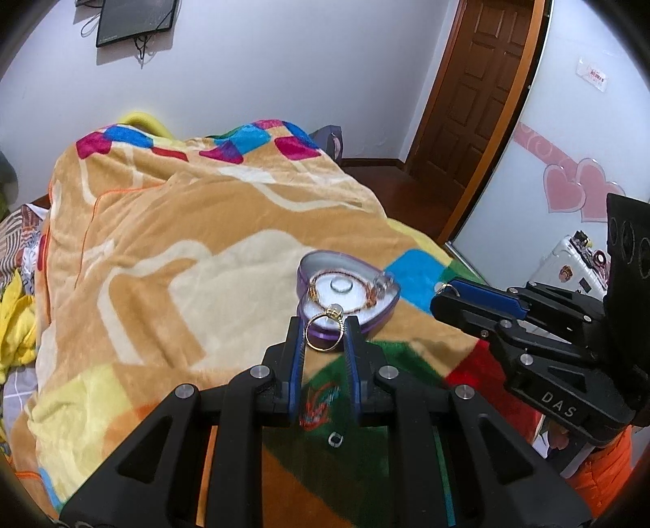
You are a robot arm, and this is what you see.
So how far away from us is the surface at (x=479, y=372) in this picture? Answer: 7.6 in.
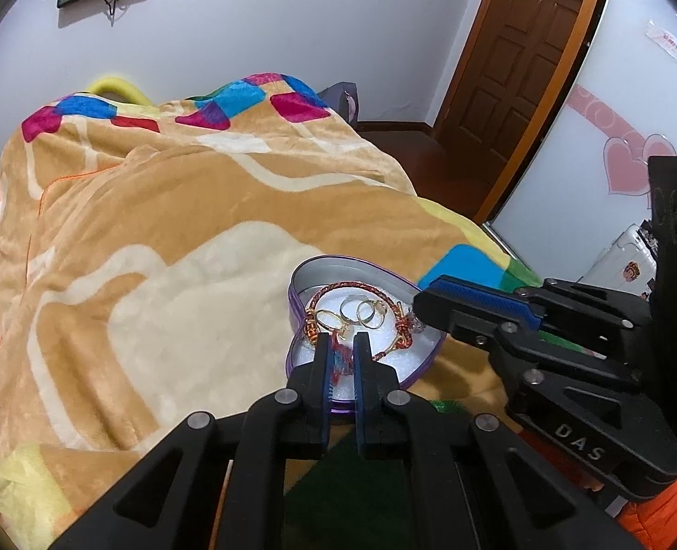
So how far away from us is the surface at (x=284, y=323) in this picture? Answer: 7.2 in.
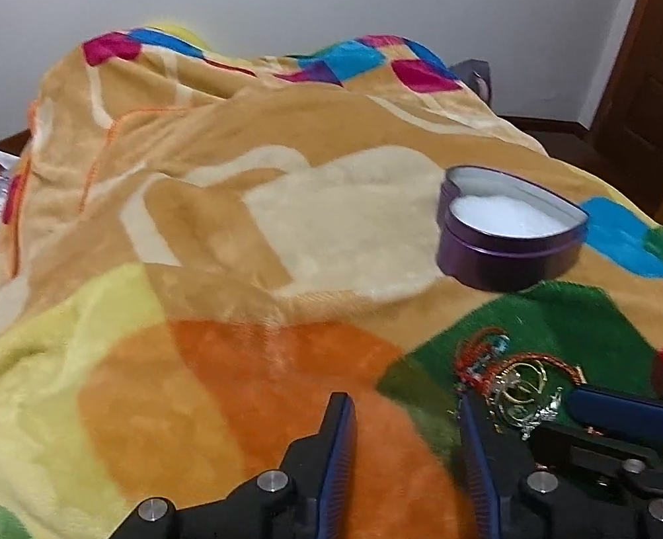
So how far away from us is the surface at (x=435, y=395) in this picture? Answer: 6.4 in.
